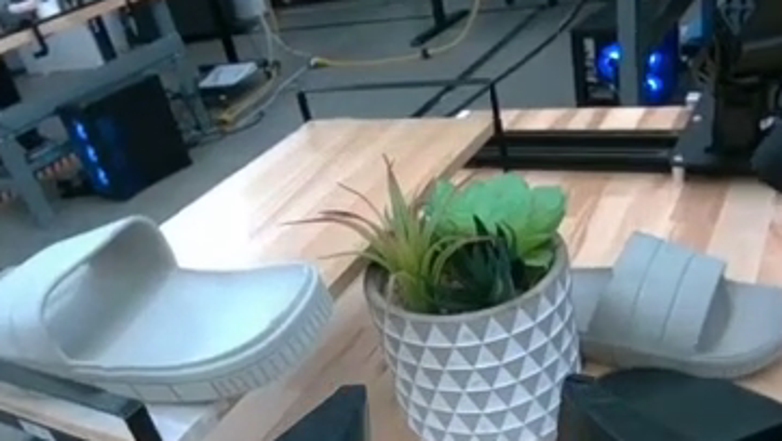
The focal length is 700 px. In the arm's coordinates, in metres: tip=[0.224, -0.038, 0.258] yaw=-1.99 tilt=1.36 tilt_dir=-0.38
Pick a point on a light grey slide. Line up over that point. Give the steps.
Light grey slide: at (692, 323)
Spot straight below the gripper: below the image
Offset right in the image ≈ 0.158 m
Offset up in the image ≈ 0.314 m
Image right, in the arm's axes = (cos(yaw), sin(yaw)) = (cos(-1.99), sin(-1.99)) = (-0.407, -0.913)
Image up, in the arm's axes = (-sin(yaw), cos(yaw)) = (0.913, -0.407)
Move = offset right * image right + offset up * image up = 0.158 * (-0.407, -0.913) + 0.314 * (0.913, -0.407) = (0.222, -0.272) m
Target = tip + move = (0.224, -0.038) + (0.222, -0.272) = (0.446, -0.310) m
Distance to move = sqrt(0.222^2 + (-0.272)^2) = 0.351 m
Already lined up (within 0.02 m)? 0.351 >= 0.02, so no
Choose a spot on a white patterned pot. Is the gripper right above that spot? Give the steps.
White patterned pot: at (480, 366)
Spot straight below the gripper: below the image
Offset right in the image ≈ 0.008 m
Offset up in the image ≈ 0.249 m
Image right, in the arm's axes = (cos(yaw), sin(yaw)) = (cos(-1.99), sin(-1.99)) = (-0.407, -0.913)
Image up, in the arm's axes = (-sin(yaw), cos(yaw)) = (0.913, -0.407)
Move = offset right * image right + offset up * image up = 0.008 * (-0.407, -0.913) + 0.249 * (0.913, -0.407) = (0.224, -0.109) m
Target = tip + move = (0.224, -0.038) + (0.224, -0.109) = (0.448, -0.147) m
Distance to move = sqrt(0.224^2 + (-0.109)^2) = 0.249 m
Lined up (within 0.02 m)? 0.249 >= 0.02, so no
